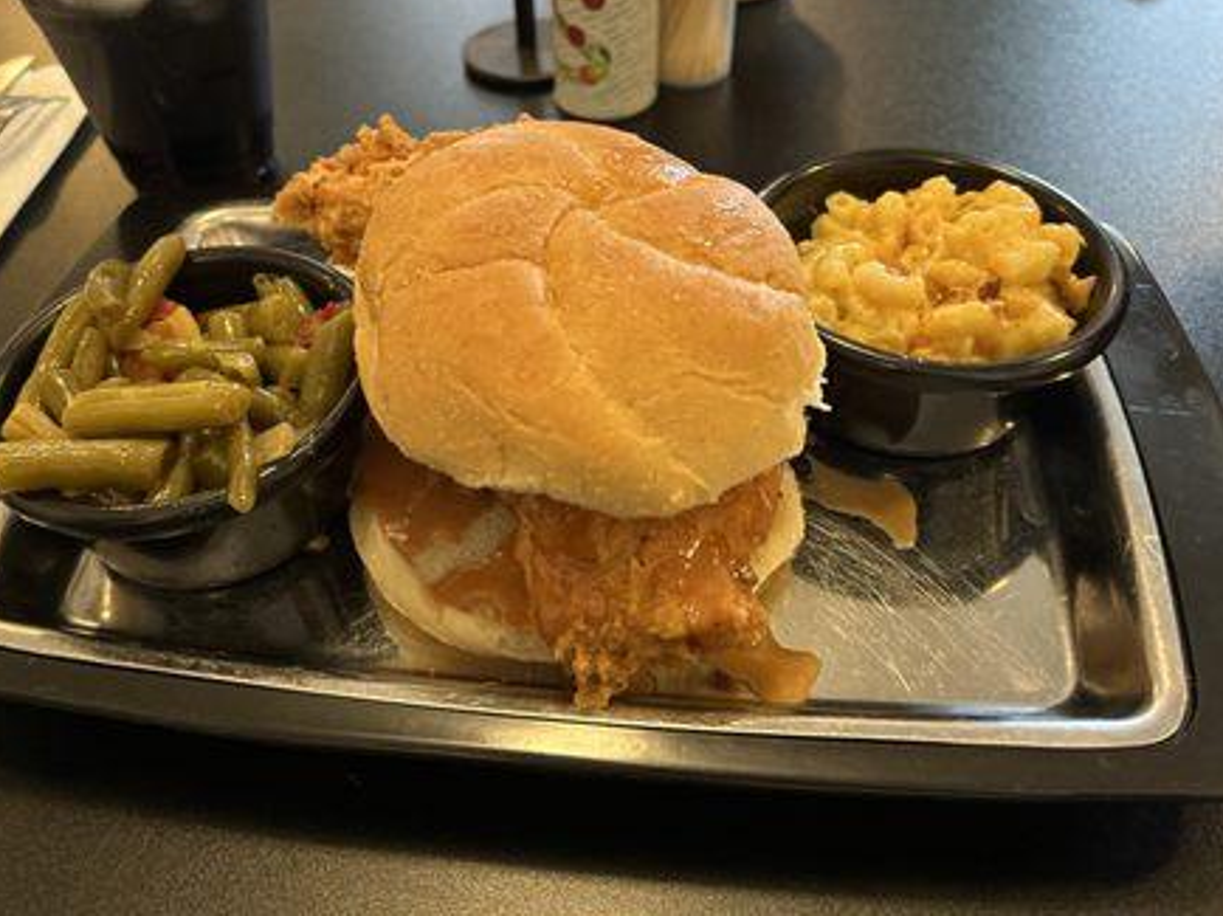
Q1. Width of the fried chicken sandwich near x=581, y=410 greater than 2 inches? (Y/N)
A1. Y

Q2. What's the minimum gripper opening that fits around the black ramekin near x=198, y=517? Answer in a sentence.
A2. To fit around the black ramekin near x=198, y=517, the fingers should spread 4 inches.

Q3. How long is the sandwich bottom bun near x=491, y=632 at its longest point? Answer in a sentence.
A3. The longest visible dimension of the sandwich bottom bun near x=491, y=632 is 4 inches.

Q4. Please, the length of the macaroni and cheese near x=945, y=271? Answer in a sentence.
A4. The maximum extent of the macaroni and cheese near x=945, y=271 is roughly 3 inches.

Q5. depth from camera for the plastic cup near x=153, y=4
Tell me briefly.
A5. The plastic cup near x=153, y=4 sits 19 inches from the camera.

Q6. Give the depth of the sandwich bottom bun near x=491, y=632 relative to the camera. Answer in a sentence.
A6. The scene depth at the sandwich bottom bun near x=491, y=632 is 15 inches.

